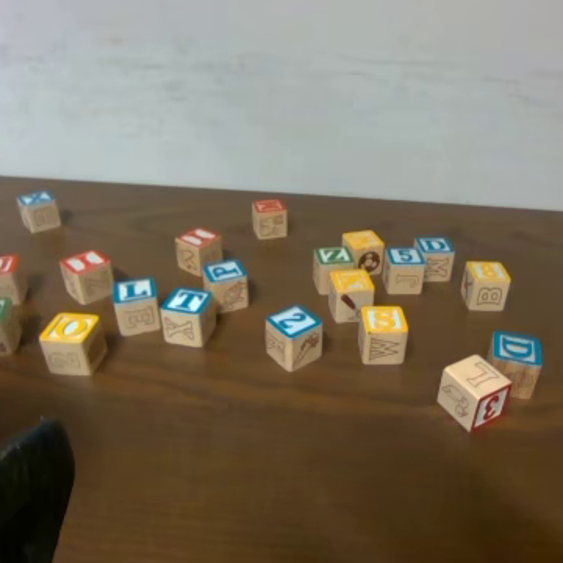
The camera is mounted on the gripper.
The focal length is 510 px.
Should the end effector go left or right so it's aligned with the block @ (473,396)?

Right for the block @ (473,396).

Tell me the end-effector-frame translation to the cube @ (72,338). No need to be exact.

Go 6in left, 4in down and 8in forward.

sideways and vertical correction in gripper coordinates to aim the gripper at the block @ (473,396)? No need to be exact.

Shift 3in right and 4in down.

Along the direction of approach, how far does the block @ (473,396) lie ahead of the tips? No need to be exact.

7in forward.

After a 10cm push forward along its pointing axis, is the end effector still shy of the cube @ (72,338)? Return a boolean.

true

